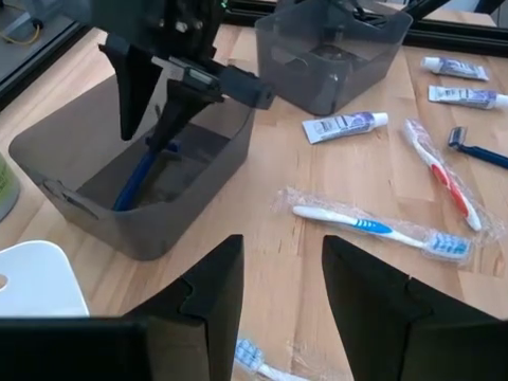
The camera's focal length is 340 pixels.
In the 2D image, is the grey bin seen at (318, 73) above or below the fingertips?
above
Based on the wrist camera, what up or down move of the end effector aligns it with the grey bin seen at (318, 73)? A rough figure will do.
5 centimetres up
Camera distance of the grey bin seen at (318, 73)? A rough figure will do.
40 centimetres
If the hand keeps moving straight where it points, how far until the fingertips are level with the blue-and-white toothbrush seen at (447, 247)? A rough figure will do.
17 centimetres
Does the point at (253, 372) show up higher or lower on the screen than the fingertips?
lower
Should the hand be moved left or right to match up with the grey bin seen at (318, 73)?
right
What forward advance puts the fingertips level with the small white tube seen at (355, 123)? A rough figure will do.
32 centimetres
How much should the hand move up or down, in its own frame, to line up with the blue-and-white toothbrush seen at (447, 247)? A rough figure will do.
9 centimetres down
